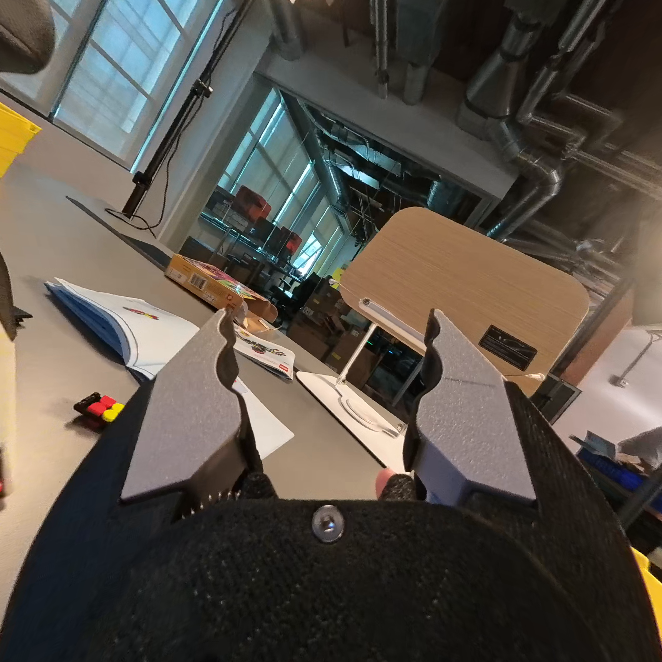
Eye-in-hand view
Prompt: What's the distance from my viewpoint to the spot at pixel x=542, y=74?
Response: ~184.2 centimetres

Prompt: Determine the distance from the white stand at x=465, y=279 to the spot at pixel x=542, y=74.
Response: ~243.6 centimetres

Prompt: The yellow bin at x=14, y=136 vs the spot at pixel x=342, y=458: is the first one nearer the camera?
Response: nope

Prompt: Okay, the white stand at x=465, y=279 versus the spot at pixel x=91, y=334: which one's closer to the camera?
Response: the spot at pixel x=91, y=334

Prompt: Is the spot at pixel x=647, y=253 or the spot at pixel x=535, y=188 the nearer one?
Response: the spot at pixel x=647, y=253

